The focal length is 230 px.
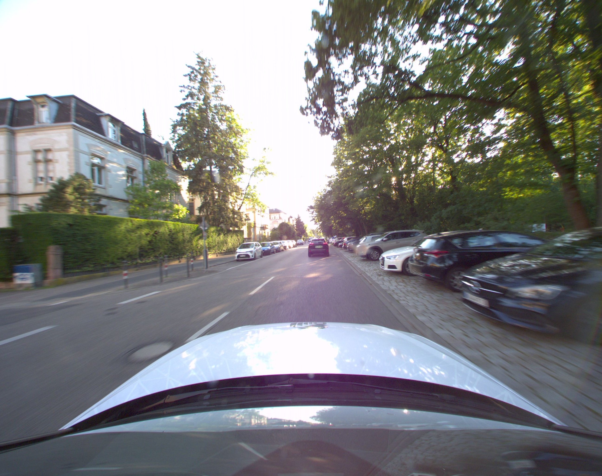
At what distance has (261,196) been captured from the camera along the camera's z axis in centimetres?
3598

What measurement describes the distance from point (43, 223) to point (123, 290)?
5418mm

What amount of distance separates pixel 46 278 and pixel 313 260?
44.3 ft

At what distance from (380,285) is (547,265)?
404cm

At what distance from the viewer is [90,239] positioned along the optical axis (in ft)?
37.2

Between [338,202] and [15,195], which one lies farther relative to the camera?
[338,202]

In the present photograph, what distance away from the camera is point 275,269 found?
11.5m

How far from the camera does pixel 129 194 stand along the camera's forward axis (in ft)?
61.8

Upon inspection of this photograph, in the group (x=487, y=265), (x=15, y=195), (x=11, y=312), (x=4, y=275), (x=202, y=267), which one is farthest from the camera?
(x=15, y=195)

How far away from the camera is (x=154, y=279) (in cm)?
1093

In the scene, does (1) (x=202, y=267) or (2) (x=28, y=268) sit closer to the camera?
(2) (x=28, y=268)

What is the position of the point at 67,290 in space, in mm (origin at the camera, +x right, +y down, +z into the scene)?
(-9883, 2196, 9360)

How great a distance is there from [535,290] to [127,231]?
56.8 ft

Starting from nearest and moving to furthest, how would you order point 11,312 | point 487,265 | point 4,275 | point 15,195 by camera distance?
point 487,265, point 11,312, point 4,275, point 15,195

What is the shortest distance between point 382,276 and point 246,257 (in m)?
12.5

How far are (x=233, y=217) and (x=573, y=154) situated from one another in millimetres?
27161

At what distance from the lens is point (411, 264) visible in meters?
6.67

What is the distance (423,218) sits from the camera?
64.5 feet

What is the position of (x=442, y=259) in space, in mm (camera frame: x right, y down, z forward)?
(3449, 571, 5679)

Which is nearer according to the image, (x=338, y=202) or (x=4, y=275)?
(x=4, y=275)

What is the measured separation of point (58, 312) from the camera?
19.4 feet

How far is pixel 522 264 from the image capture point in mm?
3610

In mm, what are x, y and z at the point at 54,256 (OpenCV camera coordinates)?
(-10872, 846, 9765)
